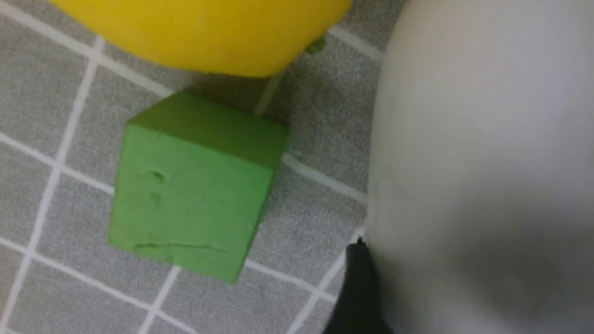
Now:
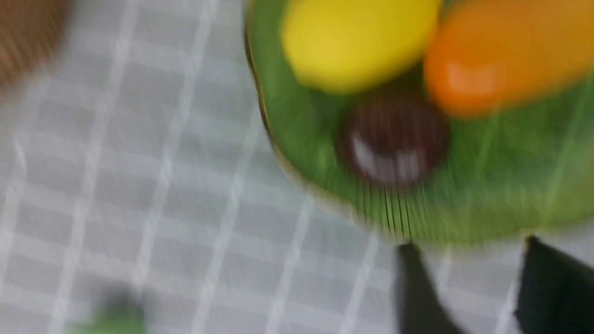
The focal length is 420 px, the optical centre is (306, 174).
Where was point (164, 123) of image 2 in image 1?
out of view
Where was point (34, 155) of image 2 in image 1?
out of view
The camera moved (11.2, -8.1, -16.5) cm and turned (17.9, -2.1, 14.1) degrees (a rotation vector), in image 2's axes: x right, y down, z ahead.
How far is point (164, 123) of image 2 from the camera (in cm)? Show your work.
Match in image 1: out of view, so can't triangulate
Estimated depth ≈ 29.9 cm
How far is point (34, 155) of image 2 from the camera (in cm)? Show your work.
Match in image 1: out of view, so can't triangulate
Estimated depth ≈ 31.4 cm
